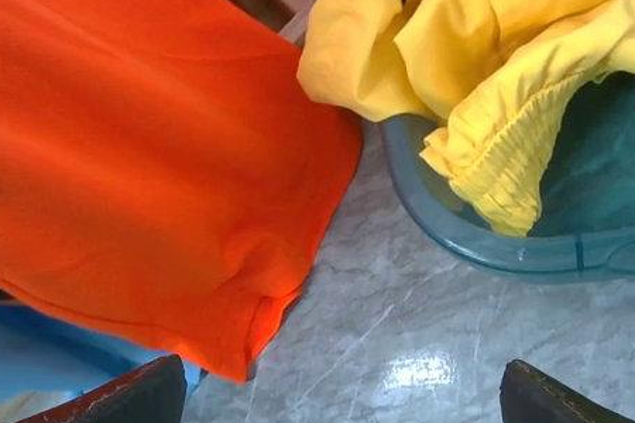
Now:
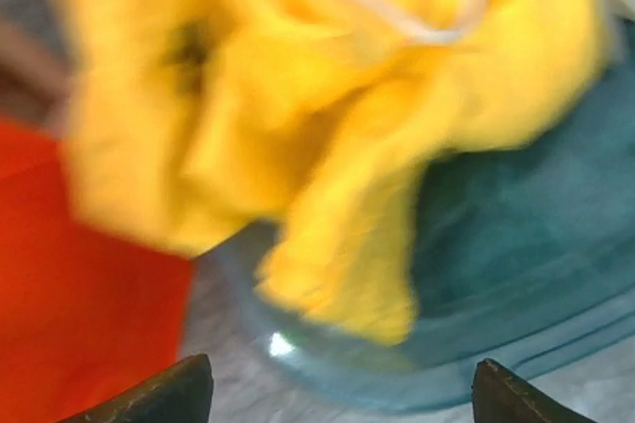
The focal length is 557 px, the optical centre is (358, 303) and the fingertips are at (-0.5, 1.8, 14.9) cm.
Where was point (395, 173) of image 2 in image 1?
[559, 71]
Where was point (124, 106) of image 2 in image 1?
out of view
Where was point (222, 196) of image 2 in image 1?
[412, 74]
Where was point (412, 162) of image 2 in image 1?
[576, 66]
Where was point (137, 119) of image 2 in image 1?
out of view
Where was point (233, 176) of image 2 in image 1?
[425, 60]
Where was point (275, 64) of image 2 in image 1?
out of view
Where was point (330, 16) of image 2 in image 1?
out of view
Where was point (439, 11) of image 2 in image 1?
out of view
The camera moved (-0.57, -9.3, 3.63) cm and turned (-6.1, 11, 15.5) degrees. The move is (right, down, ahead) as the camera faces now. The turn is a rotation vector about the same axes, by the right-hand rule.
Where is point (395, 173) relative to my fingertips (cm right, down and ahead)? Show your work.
In image 1: (559, 71)
Lens distortion: small
Without the rotation = (559, 71) rotated by (6.1, -11, -15.5) degrees = (376, -23)
Parallax in y = -23 - 173 = -196 px
Pixels from centre = -23 - 303 = -326 px
Depth = (focal length * move down - pixels from centre * move ahead) / parallax = (557 * (-9.3) - (-326) * 3.63) / (-196) = (-5180.1 - (-1183.38)) / (-196) = -3996.72 / (-196) = 20.4 cm
Right of the camera = (x - centre x) * depth / focal length = (395 - 358) * 20.4 / 557 = 1.4 cm
Down from the camera = (y - centre y) * depth / focal length = (173 - 303) * 20.4 / 557 = -4.8 cm
From the fingertips = (right, down, depth) - fingertips = (1.4, -4.8, 20.4) - (-0.5, 1.8, 14.9) = (1.9, -6.6, 5.5) cm
If I closed now, would that point be between the fingertips? no
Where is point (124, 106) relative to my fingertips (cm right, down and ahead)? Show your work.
In image 1: out of view, so can't triangulate
Depth ≈ 20.0 cm
Right of the camera ≈ -8.5 cm
Down from the camera ≈ -7.2 cm
From the fingertips = (right, down, depth) - fingertips = (-8.5, -7.2, 20.0) - (-0.5, 1.8, 14.9) = (-8.0, -9.0, 5.1) cm
If I closed now, would that point be between the fingertips? no
